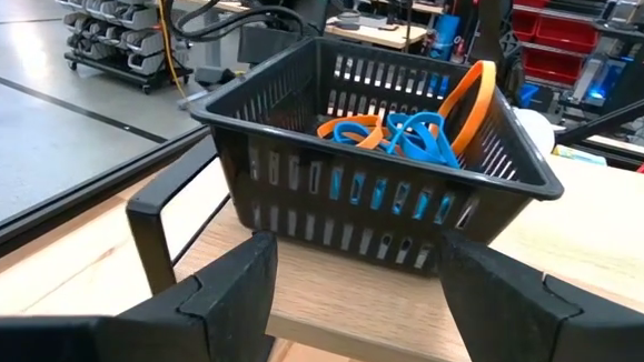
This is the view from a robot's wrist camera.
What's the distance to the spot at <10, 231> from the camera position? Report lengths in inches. Estimated at 12 inches.
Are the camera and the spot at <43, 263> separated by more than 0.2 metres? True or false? True.
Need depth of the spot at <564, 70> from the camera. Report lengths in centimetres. About 366 centimetres from the camera.
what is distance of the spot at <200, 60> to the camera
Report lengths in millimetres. Roughly 3259 millimetres.
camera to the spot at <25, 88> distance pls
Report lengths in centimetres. Depth: 260 centimetres.
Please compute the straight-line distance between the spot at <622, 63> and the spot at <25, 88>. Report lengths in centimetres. ~507 centimetres
